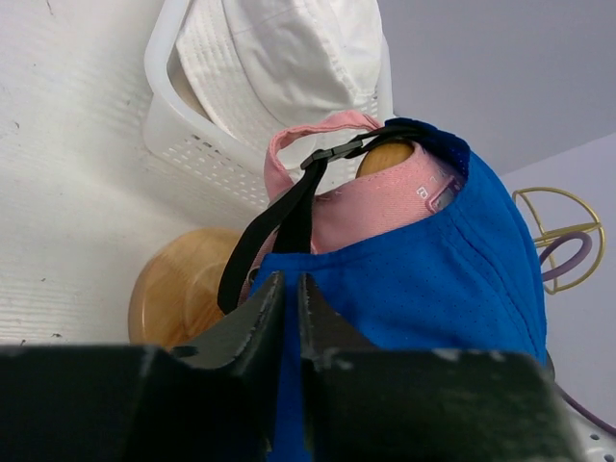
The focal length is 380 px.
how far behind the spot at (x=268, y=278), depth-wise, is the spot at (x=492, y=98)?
Approx. 0.571 m.
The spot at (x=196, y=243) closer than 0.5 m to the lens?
Yep.
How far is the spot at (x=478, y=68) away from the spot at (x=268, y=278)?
Approx. 0.656 m.
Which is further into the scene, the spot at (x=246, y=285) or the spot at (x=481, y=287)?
The spot at (x=246, y=285).
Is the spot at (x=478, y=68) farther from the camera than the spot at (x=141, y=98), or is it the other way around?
The spot at (x=478, y=68).
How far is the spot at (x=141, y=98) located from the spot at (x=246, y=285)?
Approx. 0.257 m.
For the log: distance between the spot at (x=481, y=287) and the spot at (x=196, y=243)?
Approx. 0.226 m.
